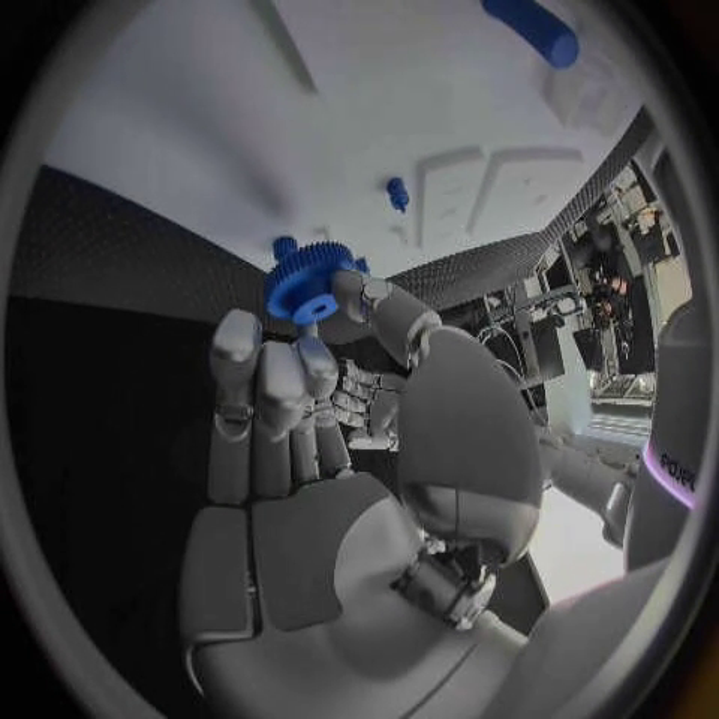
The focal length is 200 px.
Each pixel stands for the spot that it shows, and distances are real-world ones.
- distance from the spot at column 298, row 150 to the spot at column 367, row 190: 6 centimetres
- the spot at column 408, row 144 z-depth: 10 centimetres
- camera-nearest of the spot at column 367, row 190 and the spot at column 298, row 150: the spot at column 298, row 150
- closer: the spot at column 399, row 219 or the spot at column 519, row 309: the spot at column 399, row 219
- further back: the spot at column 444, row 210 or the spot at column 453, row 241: the spot at column 453, row 241
